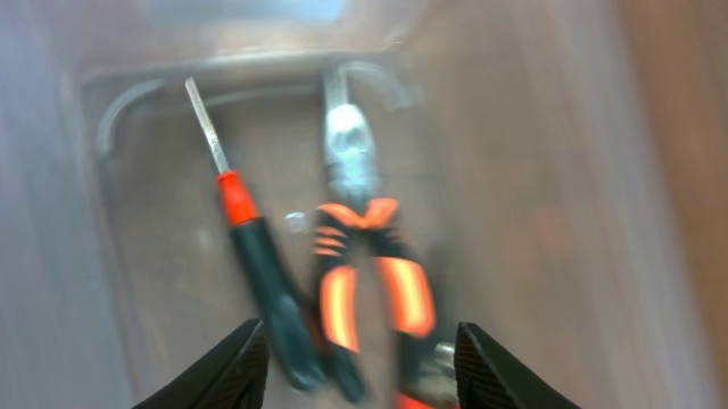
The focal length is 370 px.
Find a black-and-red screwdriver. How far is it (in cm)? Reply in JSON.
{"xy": [276, 294], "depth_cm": 15.7}
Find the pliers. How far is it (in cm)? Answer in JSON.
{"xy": [357, 217], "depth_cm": 18.6}
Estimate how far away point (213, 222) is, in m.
0.165
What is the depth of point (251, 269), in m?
0.157
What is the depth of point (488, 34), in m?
0.236
